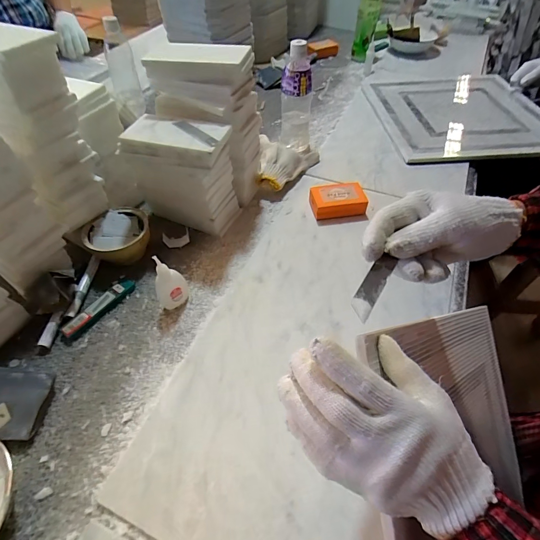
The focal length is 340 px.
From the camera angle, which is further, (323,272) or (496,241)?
(323,272)

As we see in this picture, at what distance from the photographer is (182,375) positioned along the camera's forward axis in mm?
426

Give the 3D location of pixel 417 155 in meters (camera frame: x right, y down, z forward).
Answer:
(0.311, -0.240, 0.711)

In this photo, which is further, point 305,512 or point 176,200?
point 176,200

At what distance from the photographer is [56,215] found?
488mm

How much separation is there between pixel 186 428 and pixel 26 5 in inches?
52.12

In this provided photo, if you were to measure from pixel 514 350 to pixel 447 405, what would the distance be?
1409 millimetres

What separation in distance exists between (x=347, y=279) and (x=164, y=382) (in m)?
0.295

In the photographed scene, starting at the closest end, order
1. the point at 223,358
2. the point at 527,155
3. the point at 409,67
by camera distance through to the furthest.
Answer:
the point at 223,358 < the point at 527,155 < the point at 409,67

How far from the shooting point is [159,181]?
545 mm

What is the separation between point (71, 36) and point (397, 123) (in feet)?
3.423

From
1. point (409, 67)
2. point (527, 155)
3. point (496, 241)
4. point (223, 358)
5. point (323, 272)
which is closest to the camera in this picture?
point (496, 241)

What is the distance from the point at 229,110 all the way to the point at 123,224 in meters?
0.250

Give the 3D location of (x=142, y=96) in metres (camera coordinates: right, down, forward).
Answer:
(-0.348, -0.474, 0.924)

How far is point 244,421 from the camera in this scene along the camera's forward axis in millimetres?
385

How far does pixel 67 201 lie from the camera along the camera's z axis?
0.499m

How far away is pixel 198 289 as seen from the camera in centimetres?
51.9

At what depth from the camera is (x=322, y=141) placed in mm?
776

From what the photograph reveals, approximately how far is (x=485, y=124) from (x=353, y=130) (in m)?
0.300

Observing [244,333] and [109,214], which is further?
[109,214]

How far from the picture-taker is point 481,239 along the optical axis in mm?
303

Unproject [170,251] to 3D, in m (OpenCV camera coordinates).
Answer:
(-0.168, -0.031, 0.571)

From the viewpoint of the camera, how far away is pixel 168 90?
535 millimetres
